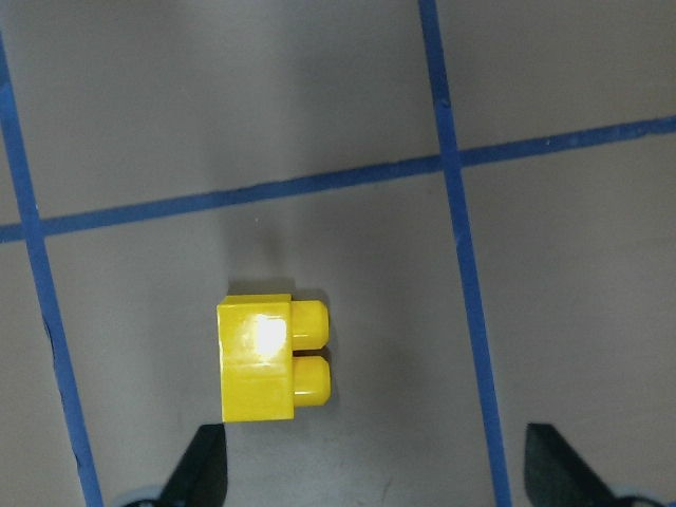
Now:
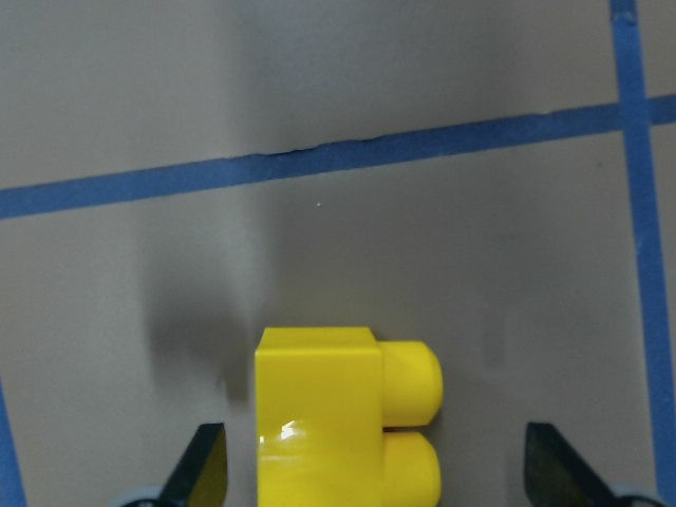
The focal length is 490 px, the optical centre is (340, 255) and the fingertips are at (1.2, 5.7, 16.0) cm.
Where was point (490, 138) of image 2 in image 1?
[361, 178]
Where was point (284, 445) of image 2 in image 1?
[234, 359]
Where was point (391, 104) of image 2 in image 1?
[299, 157]
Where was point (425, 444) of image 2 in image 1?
[321, 360]
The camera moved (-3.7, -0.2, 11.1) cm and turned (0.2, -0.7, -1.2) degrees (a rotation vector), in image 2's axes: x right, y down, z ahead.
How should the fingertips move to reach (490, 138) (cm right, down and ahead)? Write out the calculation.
In image 1: (361, 178)
Lens distortion: small
With the camera's turn undone = (361, 178) rotated by (-0.2, 0.7, 1.2) degrees = (369, 180)
Parallax in x = 369 − 490 = -121 px
Pixels from centre = 369 − 340 = 29 px
Depth = (focal length × move right − pixels from centre × move ahead) ÷ parallax = (490 × (-3.7) − 29 × 11.1) ÷ (-121) = (-1813 − 321.9) ÷ (-121) = -2134.9 ÷ (-121) = 17.6 cm
Right of the camera = (x − centre x) × depth ÷ focal length = (490 − 340) × 17.6 ÷ 490 = 5.4 cm
Down from the camera = (y − centre y) × depth ÷ focal length = (138 − 255) × 17.6 ÷ 490 = -4.2 cm
Offset = (right, down, depth) − fingertips = (5.4, -4.2, 17.6) − (1.2, 5.7, 16.0) = (4.2, -9.9, 1.6) cm
If I closed now, would that point be between the fingertips? no
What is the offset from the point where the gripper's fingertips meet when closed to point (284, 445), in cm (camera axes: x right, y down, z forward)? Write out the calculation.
In image 1: (234, 359)
Lens distortion: small
With the camera's turn undone = (234, 359) rotated by (-0.2, 0.7, 1.2) degrees = (238, 358)
Parallax in y = 358 − 445 = -87 px
Pixels from centre = 358 − 255 = 103 px
Depth = (focal length × move down − pixels from centre × move ahead) ÷ parallax = (490 × (-0.2) − 103 × 11.1) ÷ (-87) = (-98 − 1143.3) ÷ (-87) = -1241.3 ÷ (-87) = 14.3 cm
Right of the camera = (x − centre x) × depth ÷ focal length = (284 − 340) × 14.3 ÷ 490 = -1.6 cm
Down from the camera = (y − centre y) × depth ÷ focal length = (445 − 255) × 14.3 ÷ 490 = 5.5 cm
Offset = (right, down, depth) − fingertips = (-1.6, 5.5, 14.3) − (1.2, 5.7, 16.0) = (-2.8, -0.2, -1.7) cm
If I closed now, would that point be between the fingertips? maybe
